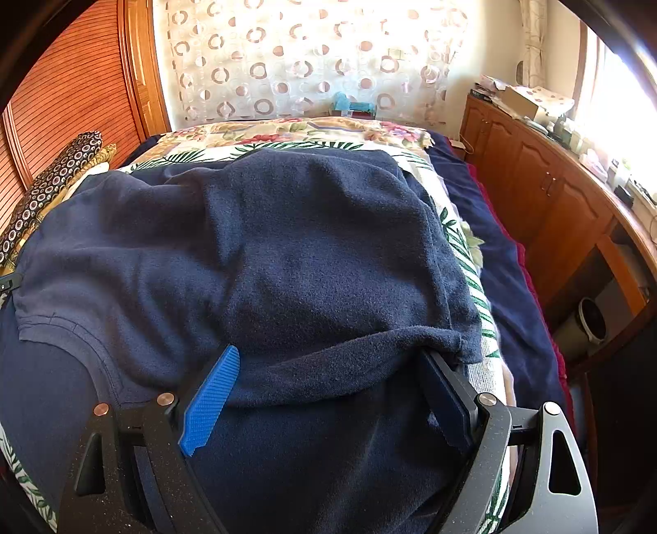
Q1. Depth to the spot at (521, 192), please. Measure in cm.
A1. 103.3 centimetres

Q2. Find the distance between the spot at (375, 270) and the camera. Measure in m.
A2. 0.132 metres

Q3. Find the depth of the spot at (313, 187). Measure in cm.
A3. 15.6 centimetres

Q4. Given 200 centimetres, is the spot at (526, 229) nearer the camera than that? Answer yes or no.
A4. yes

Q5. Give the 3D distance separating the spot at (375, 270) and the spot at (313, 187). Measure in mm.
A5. 67 millimetres

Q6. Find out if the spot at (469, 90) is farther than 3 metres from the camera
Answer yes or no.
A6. no

